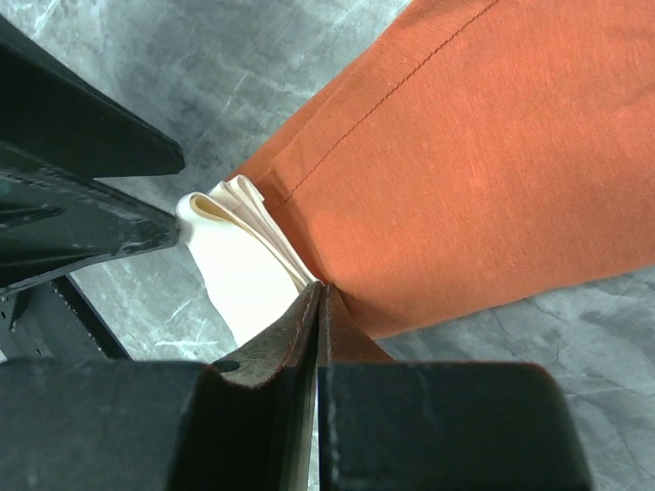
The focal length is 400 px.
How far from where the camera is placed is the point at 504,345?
0.127m

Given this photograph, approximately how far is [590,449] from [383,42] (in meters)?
0.137

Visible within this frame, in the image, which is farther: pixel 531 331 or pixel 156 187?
pixel 156 187

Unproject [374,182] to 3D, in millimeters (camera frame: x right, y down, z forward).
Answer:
(12, -19, 125)

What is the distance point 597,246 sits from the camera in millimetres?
99

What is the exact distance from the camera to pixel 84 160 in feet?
0.520

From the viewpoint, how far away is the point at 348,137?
0.413 feet

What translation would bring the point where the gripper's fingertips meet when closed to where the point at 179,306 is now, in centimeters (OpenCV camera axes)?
(-7.5, 1.4, 5.8)

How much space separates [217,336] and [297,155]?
4.22 inches

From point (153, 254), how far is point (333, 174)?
0.125 m

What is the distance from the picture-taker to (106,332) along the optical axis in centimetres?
26.2

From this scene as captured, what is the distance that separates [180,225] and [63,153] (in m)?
0.057

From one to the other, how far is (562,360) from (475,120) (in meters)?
0.076

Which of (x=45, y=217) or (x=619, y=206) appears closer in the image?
(x=619, y=206)

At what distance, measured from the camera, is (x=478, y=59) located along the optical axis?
0.102 meters

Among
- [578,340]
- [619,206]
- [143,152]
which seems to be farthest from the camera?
[143,152]

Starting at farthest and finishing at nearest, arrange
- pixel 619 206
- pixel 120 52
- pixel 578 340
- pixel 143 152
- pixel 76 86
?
pixel 120 52, pixel 143 152, pixel 76 86, pixel 578 340, pixel 619 206

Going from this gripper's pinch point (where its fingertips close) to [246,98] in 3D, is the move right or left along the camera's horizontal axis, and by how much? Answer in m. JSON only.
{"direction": "left", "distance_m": 0.029}

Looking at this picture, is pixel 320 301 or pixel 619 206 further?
pixel 320 301

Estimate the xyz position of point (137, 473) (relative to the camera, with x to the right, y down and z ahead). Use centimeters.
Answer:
(-1.4, 1.6, 2.8)

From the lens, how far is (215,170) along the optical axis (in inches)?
6.75

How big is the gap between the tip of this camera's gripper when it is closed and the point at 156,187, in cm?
10.3

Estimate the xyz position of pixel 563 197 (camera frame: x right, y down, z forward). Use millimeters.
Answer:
(57, -11, 100)

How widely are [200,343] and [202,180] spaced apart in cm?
8.5

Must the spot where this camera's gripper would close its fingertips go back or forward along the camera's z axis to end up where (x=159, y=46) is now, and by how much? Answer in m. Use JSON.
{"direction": "forward", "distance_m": 0.021}

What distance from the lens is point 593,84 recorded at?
91 millimetres

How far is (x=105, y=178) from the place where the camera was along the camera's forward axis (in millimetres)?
211
